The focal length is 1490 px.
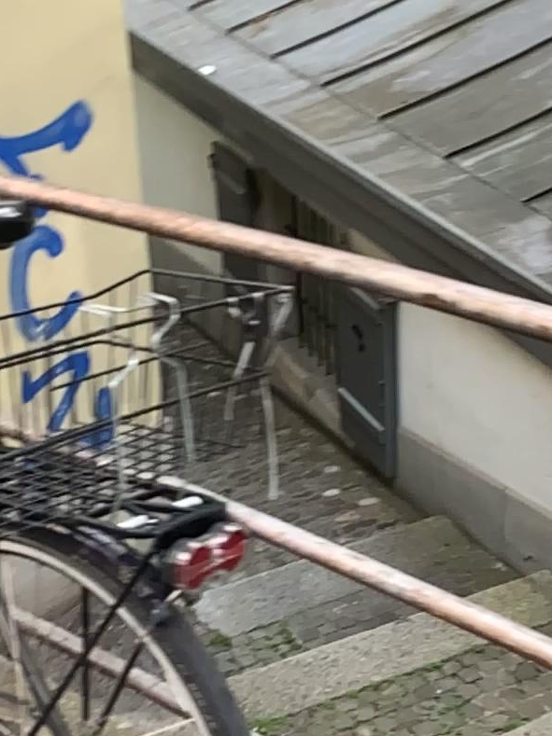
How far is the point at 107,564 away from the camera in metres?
1.55

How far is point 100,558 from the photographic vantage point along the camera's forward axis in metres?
1.55

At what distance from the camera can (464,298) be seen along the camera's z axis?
125cm

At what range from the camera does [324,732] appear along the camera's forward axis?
4.75 meters
